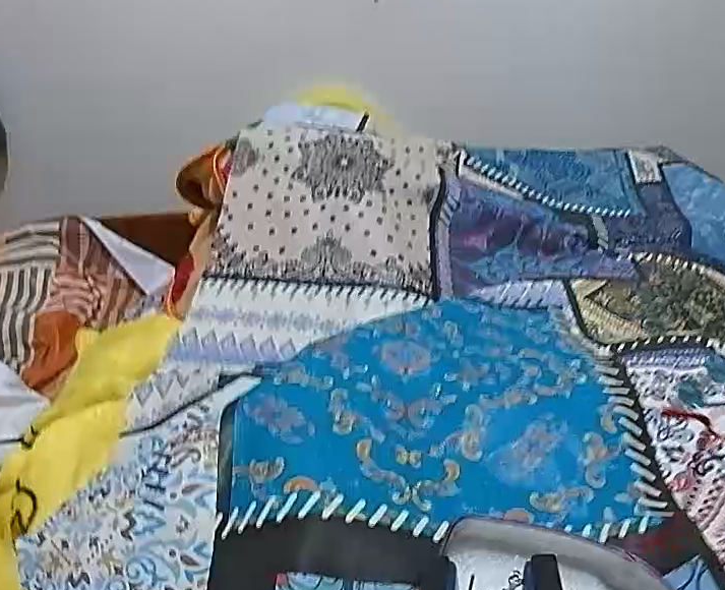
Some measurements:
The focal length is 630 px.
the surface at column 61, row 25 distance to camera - 1.317 m
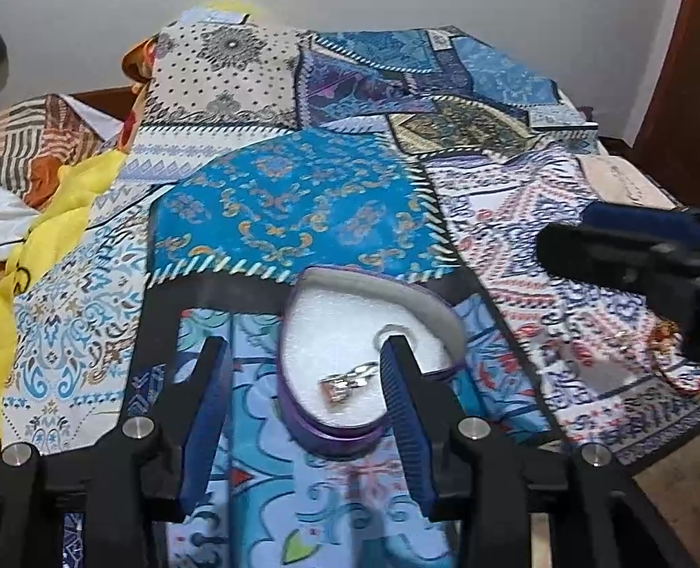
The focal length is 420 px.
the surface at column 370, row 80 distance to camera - 0.651 m
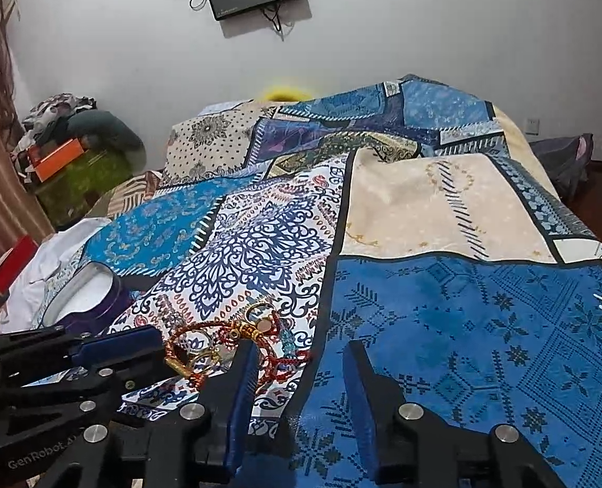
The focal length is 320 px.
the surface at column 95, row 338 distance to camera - 0.157 m
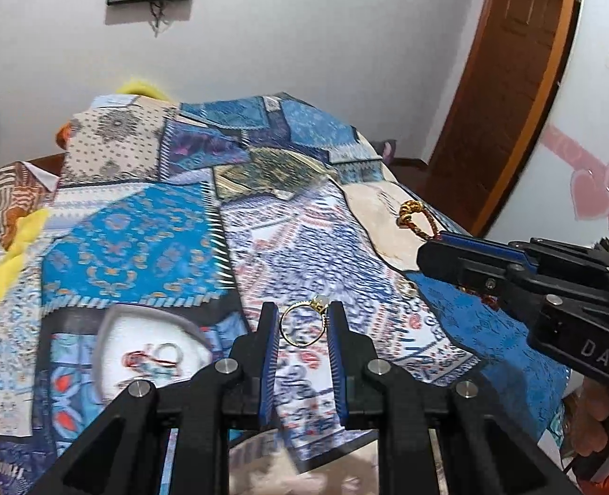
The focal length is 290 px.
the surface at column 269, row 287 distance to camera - 0.266 m
